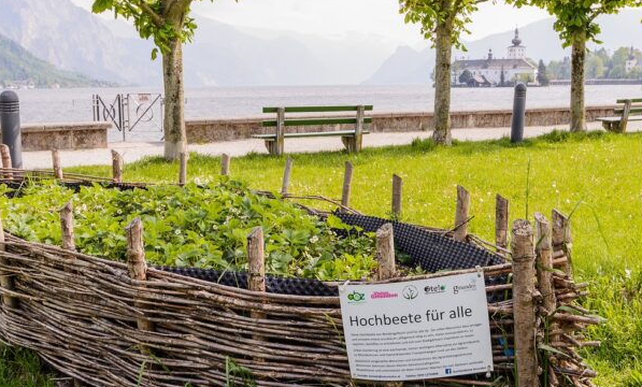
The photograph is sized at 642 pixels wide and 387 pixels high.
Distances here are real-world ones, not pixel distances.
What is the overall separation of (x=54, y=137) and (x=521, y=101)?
426 inches

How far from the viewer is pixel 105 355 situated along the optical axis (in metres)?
3.93

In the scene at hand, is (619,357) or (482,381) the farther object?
(619,357)

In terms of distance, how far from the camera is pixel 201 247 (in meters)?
4.19

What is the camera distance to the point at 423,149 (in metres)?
14.0

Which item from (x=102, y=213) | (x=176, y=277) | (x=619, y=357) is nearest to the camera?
(x=176, y=277)

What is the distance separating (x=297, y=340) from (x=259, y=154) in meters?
10.4

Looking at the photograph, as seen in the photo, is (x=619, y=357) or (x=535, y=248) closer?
(x=535, y=248)

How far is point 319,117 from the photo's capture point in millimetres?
14534

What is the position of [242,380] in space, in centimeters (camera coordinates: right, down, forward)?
(-41, 97, 335)

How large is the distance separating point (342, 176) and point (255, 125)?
7271 mm

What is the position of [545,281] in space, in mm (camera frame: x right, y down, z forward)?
(1056, 412, 2953)

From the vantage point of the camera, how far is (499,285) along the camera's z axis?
9.76ft

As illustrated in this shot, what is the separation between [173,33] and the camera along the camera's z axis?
11.2 m

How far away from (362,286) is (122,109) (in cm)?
1842

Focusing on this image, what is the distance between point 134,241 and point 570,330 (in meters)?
2.30

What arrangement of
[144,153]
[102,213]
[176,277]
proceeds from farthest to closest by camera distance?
[144,153], [102,213], [176,277]

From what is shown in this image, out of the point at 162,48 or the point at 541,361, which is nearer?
the point at 541,361

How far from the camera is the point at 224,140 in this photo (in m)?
16.6

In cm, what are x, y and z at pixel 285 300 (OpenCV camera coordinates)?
(-18, 54, 320)

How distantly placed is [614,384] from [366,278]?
184 cm

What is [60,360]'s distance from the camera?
4268 millimetres

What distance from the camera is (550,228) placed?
10.6 ft
